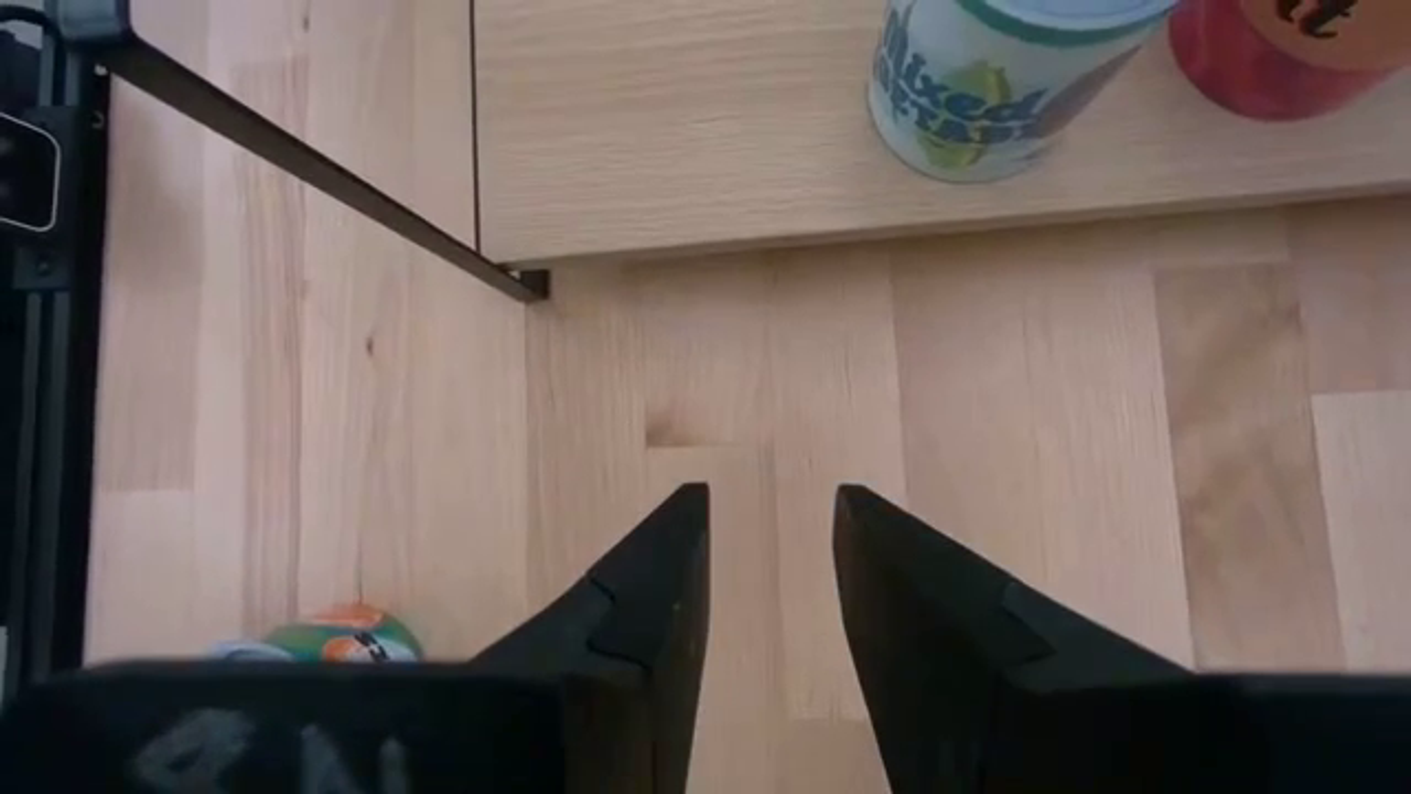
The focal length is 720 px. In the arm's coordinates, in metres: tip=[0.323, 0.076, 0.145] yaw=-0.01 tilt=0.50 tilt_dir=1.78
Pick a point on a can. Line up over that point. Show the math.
Can: pixel (993, 67)
Where the gripper would land: (785, 506)
Offset right in the image ≈ 0.049 m
Offset up in the image ≈ 0.100 m
Image right, in the arm's axes = (cos(yaw), sin(yaw)) = (cos(-0.01), sin(-0.01)) = (1.000, -0.010)
Image up, in the arm's axes = (-sin(yaw), cos(yaw)) = (0.010, 1.000)
Move = offset right × image right + offset up × image up = 0.049 × (1.000, -0.010) + 0.100 × (0.010, 1.000) = (0.050, 0.100) m
New position = tip + move = (0.323, 0.076) + (0.050, 0.100) = (0.373, 0.176) m
Distance to move = √(0.050² + 0.100²) = 0.112 m
Lined up to begin with (within 0.02 m)? 0.112 ≥ 0.02, so no
